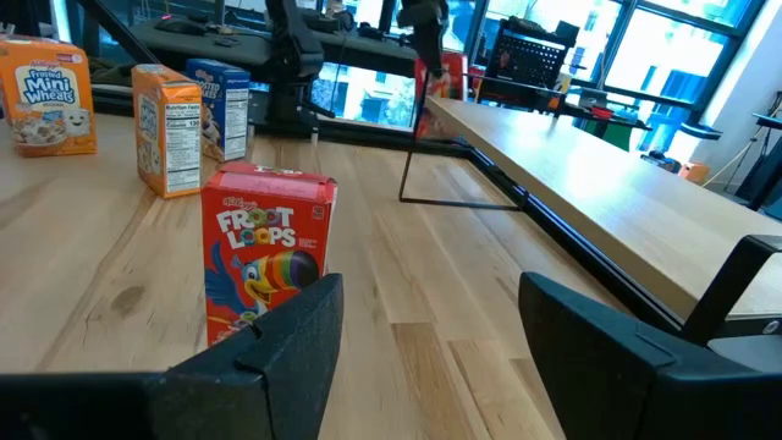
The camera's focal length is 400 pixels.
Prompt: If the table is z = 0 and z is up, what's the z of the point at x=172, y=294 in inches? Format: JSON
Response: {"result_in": 0.0}

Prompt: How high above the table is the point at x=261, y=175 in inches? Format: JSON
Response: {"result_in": 5.1}

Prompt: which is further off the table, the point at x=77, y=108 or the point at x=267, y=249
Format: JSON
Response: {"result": "point at x=267, y=249"}

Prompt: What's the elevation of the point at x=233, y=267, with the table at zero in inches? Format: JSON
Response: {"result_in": 2.9}

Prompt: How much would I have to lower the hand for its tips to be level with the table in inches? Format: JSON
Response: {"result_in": 6.5}

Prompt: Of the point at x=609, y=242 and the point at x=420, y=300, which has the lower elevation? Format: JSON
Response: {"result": "point at x=420, y=300"}

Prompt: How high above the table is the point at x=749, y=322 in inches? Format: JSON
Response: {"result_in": 5.8}

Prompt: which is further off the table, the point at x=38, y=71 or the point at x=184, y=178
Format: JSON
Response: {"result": "point at x=38, y=71"}

